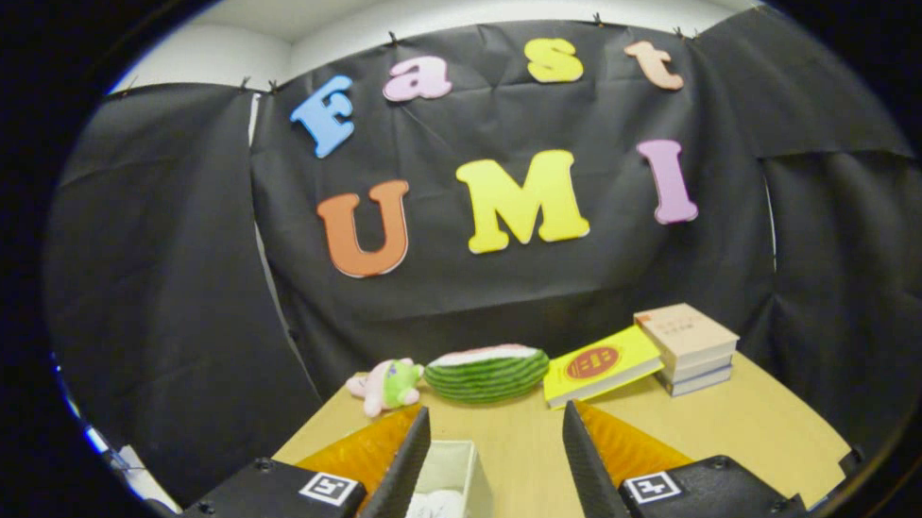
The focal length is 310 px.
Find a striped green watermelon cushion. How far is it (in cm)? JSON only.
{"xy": [476, 375], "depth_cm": 62.9}
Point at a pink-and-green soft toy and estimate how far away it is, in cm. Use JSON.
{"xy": [388, 390], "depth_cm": 63.4}
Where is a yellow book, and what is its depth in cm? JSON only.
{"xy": [606, 364], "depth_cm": 63.1}
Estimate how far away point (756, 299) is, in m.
0.820
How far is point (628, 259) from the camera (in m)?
0.828
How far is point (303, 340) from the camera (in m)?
0.913
